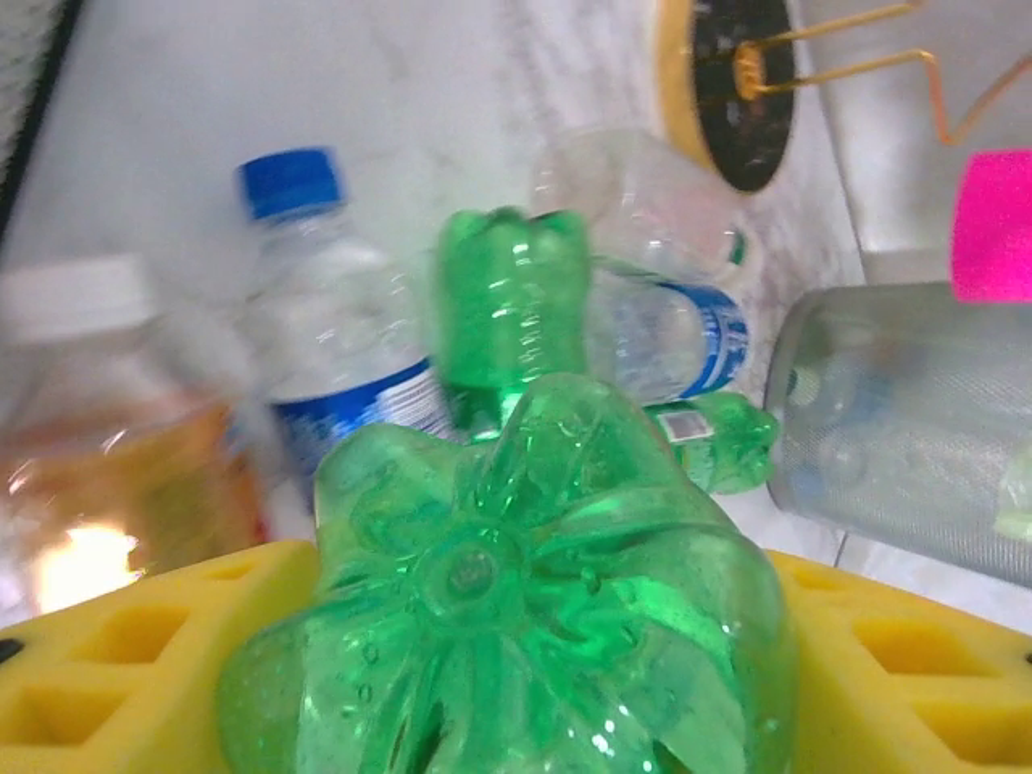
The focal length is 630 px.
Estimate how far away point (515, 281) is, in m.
0.236
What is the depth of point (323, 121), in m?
0.227
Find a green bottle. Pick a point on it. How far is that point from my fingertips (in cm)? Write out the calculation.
Where the fingertips would meet: pixel (520, 581), depth ≈ 9.5 cm
Green bottle: pixel (513, 273), depth ≈ 23.6 cm
Ahead = object depth - fingertip depth = 23.6 - 9.5 = 14.1 cm
Right of the fingertips ≈ -0.1 cm
Down from the fingertips ≈ -7.1 cm
Distance = √(ahead² + right² + down²) = √(14.1² + (-0.1)² + (-7.1)²) = 15.8 cm
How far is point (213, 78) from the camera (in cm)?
19.9
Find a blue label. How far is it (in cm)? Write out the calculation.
Location: (407, 399)
Edge pixels: (289, 451), (439, 392)
Apparent size = √((439 - 289)² + (451 - 392)²) = 161 px
Real size ≈ 5.1 cm
Depth = focal length × real size / apparent size = 630 × 5.1 / 161 = 20.0 cm
